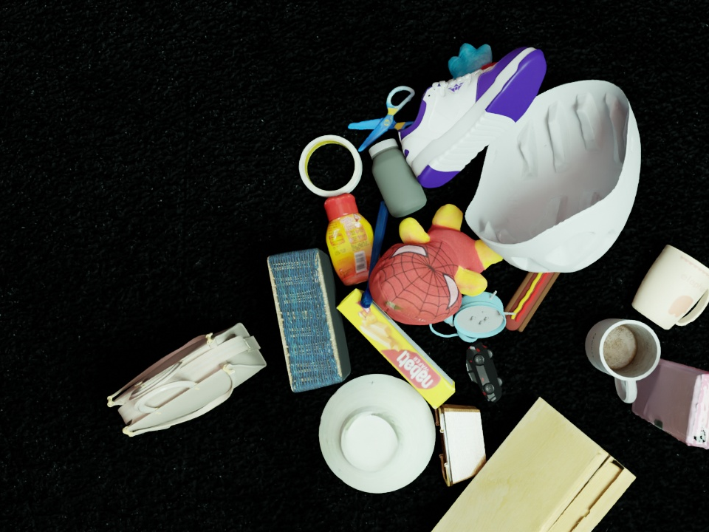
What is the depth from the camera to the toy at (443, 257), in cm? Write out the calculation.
Edge pixels: (369, 293), (462, 212)
True size parallel to the image plane: about 17.2 cm
Size in pixels = sqrt((462 - 369)^2 + (293 - 212)^2) = 123 px
Focal length: about 680 px
Distance = focal length * true size / size in pixels = 680 * 17.2 / 123 = 95.1 cm
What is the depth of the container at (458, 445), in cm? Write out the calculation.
Edge pixels: (446, 404), (456, 484)
True size parallel to the image plane: about 11.7 cm
Size in pixels = sqrt((456 - 446)^2 + (484 - 404)^2) = 81 px
Distance = focal length * true size / size in pixels = 680 * 11.7 / 81 = 98.2 cm
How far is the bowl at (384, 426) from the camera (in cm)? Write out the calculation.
Edge pixels: (377, 373), (377, 493)
True size parallel to the image plane: about 17.5 cm
Size in pixels = 493 - 373 = 120 px
Distance = focal length * true size / size in pixels = 680 * 17.5 / 120 = 99.2 cm
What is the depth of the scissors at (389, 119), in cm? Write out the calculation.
Edge pixels: (412, 88), (358, 151)
True size parallel to the image plane: about 12.7 cm
Size in pixels = sqrt((412 - 358)^2 + (151 - 88)^2) = 83 px
Distance = focal length * true size / size in pixels = 680 * 12.7 / 83 = 104.0 cm
